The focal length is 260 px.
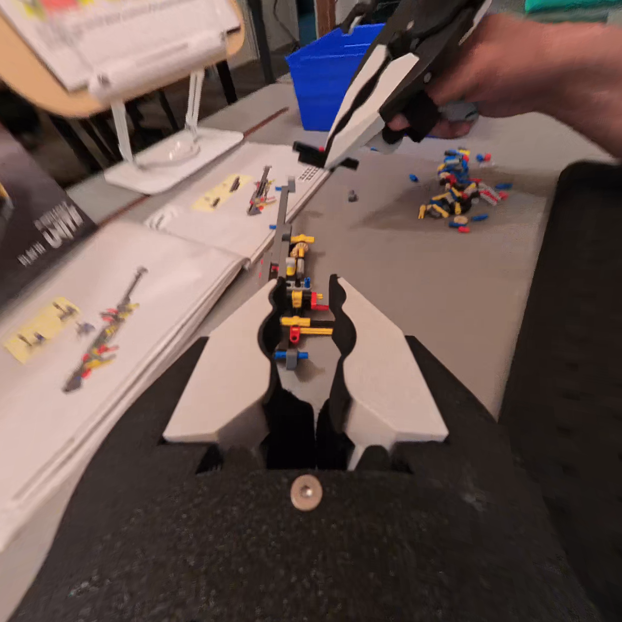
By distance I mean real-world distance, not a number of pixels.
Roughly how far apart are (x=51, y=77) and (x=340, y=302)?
16.26 inches

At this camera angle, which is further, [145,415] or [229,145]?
[229,145]

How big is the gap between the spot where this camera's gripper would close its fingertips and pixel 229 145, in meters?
0.467

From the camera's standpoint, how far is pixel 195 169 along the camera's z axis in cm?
43.8

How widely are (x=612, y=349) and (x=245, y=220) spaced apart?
34.9 centimetres

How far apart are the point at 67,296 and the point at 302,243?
257 millimetres

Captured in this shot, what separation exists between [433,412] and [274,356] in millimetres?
135

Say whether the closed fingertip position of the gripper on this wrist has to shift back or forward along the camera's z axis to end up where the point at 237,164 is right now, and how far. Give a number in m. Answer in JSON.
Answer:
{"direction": "forward", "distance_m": 0.276}

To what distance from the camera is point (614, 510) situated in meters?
0.123

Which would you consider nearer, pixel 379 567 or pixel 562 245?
pixel 379 567

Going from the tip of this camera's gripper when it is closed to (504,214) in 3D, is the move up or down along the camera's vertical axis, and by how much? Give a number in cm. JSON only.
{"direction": "up", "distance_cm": 9.0}

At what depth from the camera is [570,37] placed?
0.641 feet

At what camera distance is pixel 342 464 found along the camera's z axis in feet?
0.538

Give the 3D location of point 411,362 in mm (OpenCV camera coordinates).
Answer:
(32, 17, 84)

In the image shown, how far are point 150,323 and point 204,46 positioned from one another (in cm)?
39.8

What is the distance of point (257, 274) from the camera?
27.5cm

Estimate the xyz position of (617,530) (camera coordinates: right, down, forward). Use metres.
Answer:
(0.140, 0.100, 0.119)

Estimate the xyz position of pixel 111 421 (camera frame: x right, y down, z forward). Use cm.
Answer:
(-15.0, 8.3, 19.6)

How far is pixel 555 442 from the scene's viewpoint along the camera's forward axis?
0.142 metres

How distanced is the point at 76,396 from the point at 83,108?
12.75 inches

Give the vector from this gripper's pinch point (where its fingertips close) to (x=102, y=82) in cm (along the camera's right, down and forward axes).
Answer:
(-23.8, -24.7, 14.6)

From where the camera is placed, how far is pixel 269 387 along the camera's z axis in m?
0.075

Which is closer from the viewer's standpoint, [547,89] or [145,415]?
[145,415]

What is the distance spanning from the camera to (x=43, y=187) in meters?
0.310

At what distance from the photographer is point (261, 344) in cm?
9.2

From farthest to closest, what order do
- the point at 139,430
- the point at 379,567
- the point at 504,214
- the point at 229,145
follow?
the point at 229,145 → the point at 504,214 → the point at 139,430 → the point at 379,567

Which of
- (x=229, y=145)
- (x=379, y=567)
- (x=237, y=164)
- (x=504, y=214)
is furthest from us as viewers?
(x=229, y=145)
